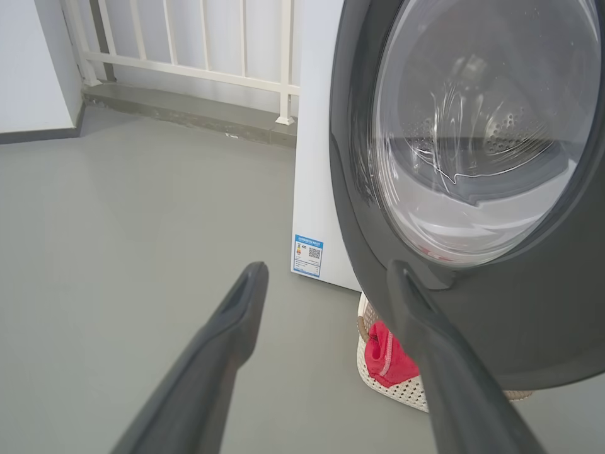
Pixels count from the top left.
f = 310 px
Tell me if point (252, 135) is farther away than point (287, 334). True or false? True.
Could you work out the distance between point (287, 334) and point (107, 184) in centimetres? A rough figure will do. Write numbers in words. Ninety-two centimetres.
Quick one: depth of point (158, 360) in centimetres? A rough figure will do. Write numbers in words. Fifty-nine centimetres.
